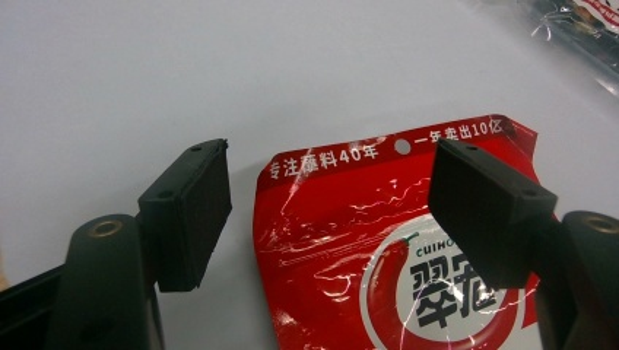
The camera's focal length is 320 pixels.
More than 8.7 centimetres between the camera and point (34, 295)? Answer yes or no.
no
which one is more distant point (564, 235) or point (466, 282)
It would be point (466, 282).
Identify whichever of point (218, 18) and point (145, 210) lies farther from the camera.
That would be point (218, 18).
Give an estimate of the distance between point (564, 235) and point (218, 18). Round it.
Straight line: 18 centimetres.
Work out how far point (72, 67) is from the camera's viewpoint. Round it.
That's 15 centimetres.
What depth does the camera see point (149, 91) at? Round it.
15 centimetres from the camera.
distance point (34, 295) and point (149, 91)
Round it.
Looks like 11 centimetres.
